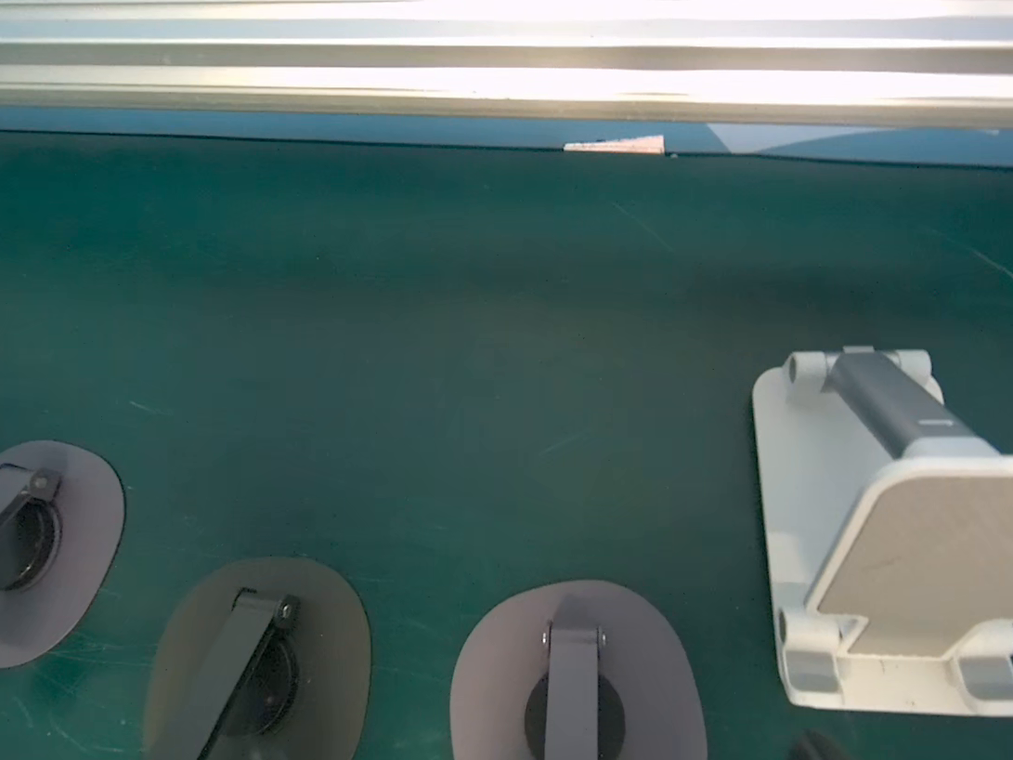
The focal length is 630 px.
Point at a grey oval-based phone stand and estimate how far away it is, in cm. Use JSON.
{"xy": [577, 723], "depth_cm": 18.3}
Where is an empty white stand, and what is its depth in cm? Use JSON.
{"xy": [905, 558], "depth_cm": 15.1}
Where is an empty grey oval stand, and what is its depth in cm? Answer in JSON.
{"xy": [19, 558], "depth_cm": 24.5}
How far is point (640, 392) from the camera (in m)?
0.248
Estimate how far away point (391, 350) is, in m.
0.268
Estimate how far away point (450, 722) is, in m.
0.213
